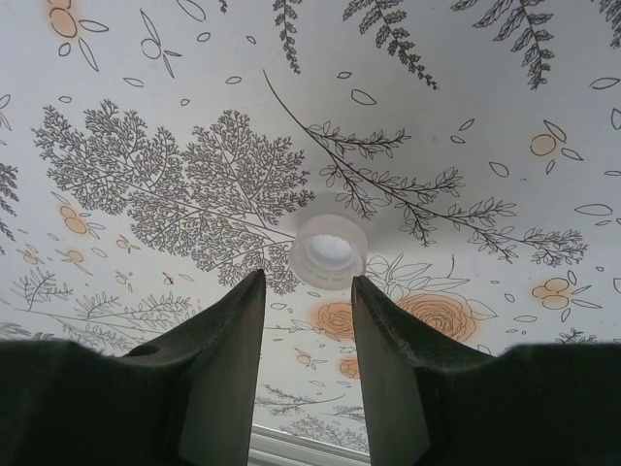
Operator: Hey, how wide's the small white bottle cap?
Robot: 3.1 centimetres
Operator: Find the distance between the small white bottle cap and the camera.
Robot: 16.1 centimetres
